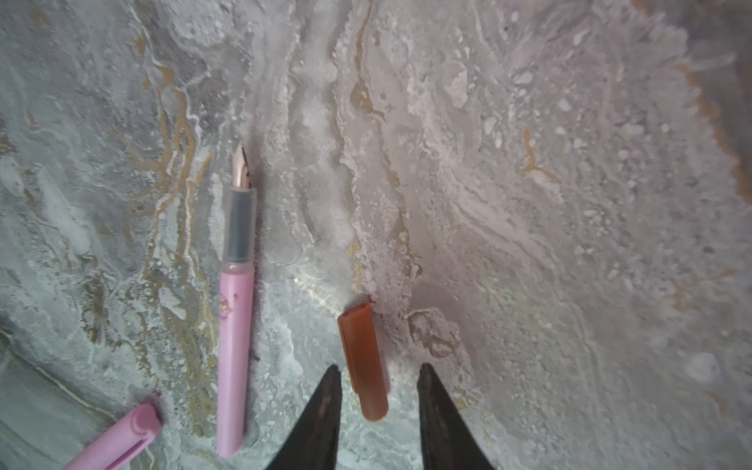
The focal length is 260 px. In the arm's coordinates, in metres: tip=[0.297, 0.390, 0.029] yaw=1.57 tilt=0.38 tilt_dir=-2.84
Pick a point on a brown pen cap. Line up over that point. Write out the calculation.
Brown pen cap: at (362, 362)
Spot straight below the gripper: (379, 368)
Offset right in the image ≈ -0.006 m
Offset up in the image ≈ 0.003 m
Image right, in the arm's axes = (cos(yaw), sin(yaw)) = (cos(1.57), sin(1.57)) = (0.001, 1.000)
Image up, in the arm's axes = (-sin(yaw), cos(yaw)) = (-1.000, 0.001)
Move = offset right * image right + offset up * image up = -0.006 * (0.001, 1.000) + 0.003 * (-1.000, 0.001) = (-0.003, -0.006) m
Target = tip + move = (0.297, 0.390) + (-0.003, -0.006) = (0.294, 0.384) m
Length of the move = sqrt((-0.003)^2 + (-0.006)^2) = 0.007 m
Already lined up (within 0.02 m)? 0.007 < 0.02, so yes
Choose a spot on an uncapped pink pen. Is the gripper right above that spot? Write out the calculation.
Uncapped pink pen: at (234, 345)
Spot straight below the gripper: (379, 368)
Offset right in the image ≈ -0.058 m
Offset up in the image ≈ 0.006 m
Image right, in the arm's axes = (cos(yaw), sin(yaw)) = (cos(1.57), sin(1.57)) = (0.001, 1.000)
Image up, in the arm's axes = (-sin(yaw), cos(yaw)) = (-1.000, 0.001)
Move = offset right * image right + offset up * image up = -0.058 * (0.001, 1.000) + 0.006 * (-1.000, 0.001) = (-0.006, -0.058) m
Target = tip + move = (0.297, 0.390) + (-0.006, -0.058) = (0.291, 0.332) m
Length of the move = sqrt((-0.006)^2 + (-0.058)^2) = 0.058 m
Lined up (within 0.02 m)? 0.058 >= 0.02, so no
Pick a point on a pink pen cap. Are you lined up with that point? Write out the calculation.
Pink pen cap: at (122, 439)
Spot straight below the gripper: (379, 368)
Offset right in the image ≈ -0.115 m
Offset up in the image ≈ -0.040 m
Image right, in the arm's axes = (cos(yaw), sin(yaw)) = (cos(1.57), sin(1.57)) = (0.001, 1.000)
Image up, in the arm's axes = (-sin(yaw), cos(yaw)) = (-1.000, 0.001)
Move = offset right * image right + offset up * image up = -0.115 * (0.001, 1.000) + (-0.040) * (-1.000, 0.001) = (0.040, -0.115) m
Target = tip + move = (0.297, 0.390) + (0.040, -0.115) = (0.337, 0.275) m
Length of the move = sqrt(0.040^2 + (-0.115)^2) = 0.122 m
Lined up (within 0.02 m)? 0.122 >= 0.02, so no
